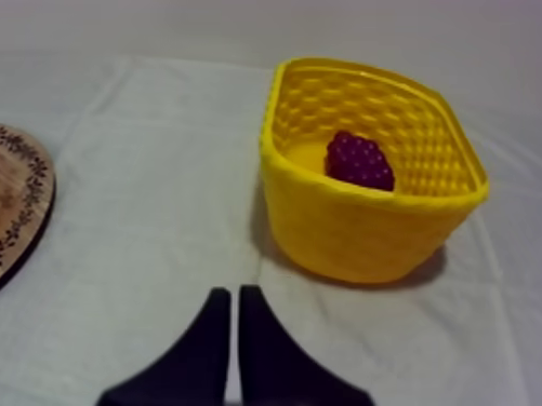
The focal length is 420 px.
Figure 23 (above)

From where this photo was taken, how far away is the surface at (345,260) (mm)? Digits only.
314
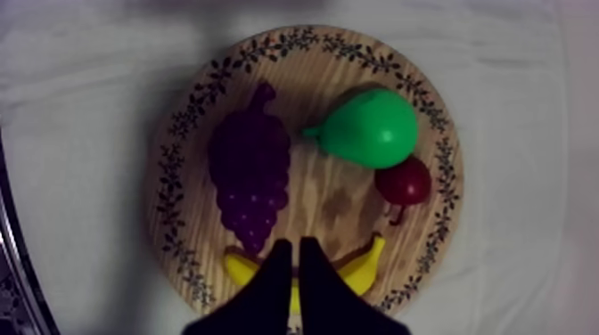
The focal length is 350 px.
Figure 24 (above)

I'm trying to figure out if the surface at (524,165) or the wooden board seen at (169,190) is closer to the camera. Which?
wooden board seen at (169,190)
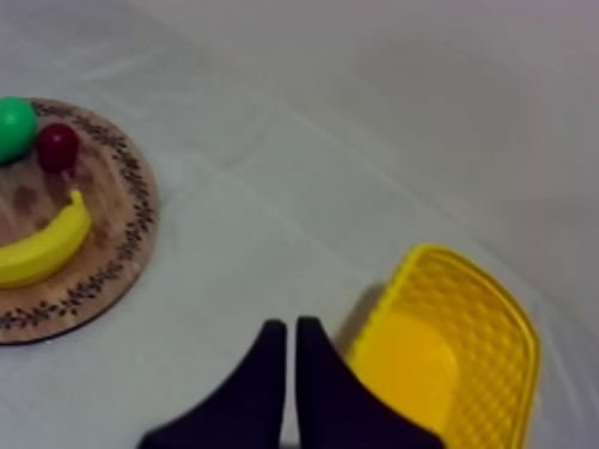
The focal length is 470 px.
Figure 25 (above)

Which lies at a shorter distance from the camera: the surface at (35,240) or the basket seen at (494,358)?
surface at (35,240)
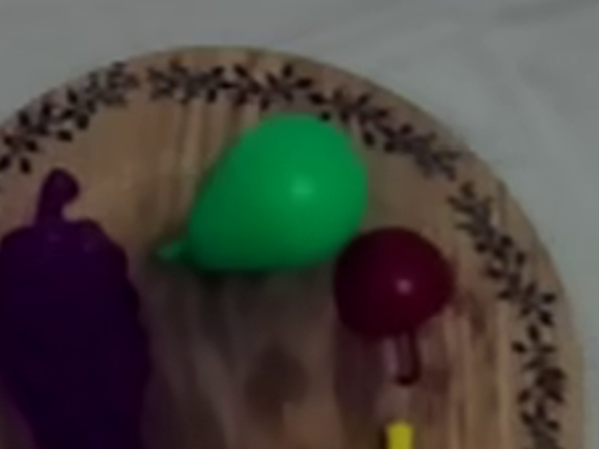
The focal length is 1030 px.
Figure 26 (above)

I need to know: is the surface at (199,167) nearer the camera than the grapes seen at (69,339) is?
no
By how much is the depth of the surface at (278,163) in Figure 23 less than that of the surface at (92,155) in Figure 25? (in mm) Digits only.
162
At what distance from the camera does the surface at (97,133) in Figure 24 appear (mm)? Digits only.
250
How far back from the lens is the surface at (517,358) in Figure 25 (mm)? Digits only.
408
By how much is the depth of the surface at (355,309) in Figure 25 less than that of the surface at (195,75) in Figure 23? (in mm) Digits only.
108
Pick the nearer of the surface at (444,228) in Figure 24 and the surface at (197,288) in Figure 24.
surface at (197,288) in Figure 24
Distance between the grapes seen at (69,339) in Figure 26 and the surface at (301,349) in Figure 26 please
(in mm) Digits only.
102
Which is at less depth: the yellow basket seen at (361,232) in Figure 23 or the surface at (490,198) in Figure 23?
yellow basket seen at (361,232) in Figure 23
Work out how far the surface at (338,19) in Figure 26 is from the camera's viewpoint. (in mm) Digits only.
489
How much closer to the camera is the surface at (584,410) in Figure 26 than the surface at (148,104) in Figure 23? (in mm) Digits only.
70
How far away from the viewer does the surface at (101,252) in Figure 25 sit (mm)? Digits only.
379
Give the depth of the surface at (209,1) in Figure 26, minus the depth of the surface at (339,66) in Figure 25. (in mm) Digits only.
-121
